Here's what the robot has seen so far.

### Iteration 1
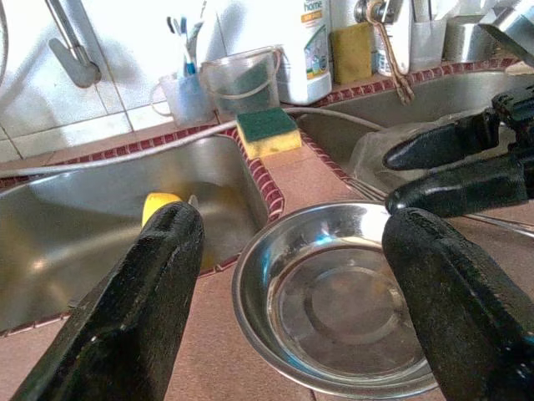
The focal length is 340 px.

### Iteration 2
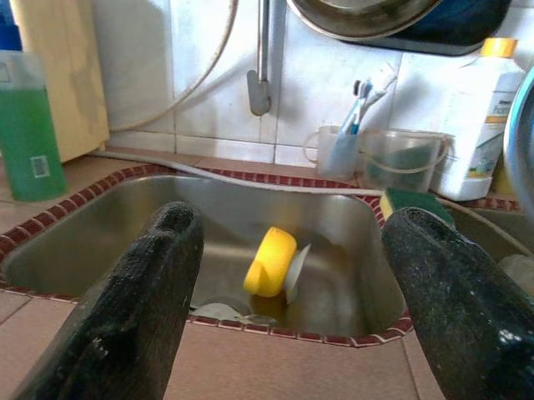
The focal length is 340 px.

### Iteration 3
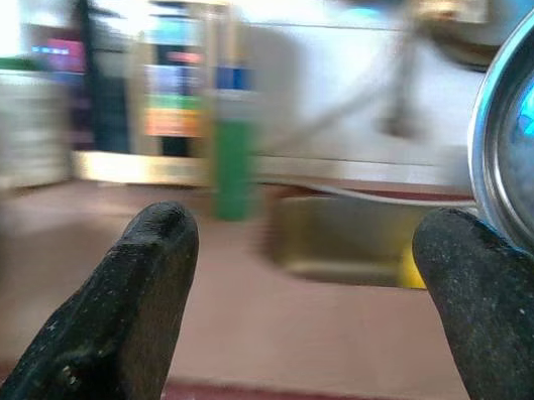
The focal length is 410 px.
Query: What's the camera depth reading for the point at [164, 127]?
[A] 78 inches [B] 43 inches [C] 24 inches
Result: C
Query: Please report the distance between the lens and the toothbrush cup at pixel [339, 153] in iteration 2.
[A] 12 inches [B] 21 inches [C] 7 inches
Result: B
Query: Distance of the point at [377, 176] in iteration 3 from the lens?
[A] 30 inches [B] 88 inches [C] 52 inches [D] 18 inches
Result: A
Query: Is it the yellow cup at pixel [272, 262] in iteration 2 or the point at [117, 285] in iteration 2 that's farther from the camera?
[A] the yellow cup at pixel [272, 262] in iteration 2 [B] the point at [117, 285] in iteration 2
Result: A
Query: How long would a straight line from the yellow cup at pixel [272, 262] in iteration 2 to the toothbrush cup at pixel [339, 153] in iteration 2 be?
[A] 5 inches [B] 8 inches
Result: B
